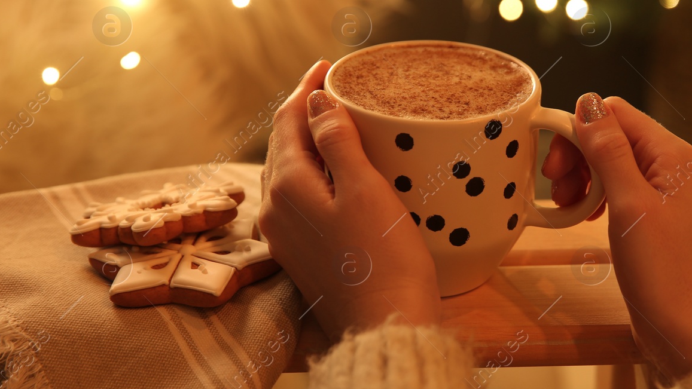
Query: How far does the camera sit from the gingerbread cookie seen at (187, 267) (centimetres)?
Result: 36.1
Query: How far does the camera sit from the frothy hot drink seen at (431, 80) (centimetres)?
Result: 38.7
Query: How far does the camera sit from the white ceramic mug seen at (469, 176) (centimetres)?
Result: 34.8
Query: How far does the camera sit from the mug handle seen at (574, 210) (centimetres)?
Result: 38.3
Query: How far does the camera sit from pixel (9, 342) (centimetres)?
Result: 32.2
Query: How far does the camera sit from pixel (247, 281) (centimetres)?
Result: 37.2
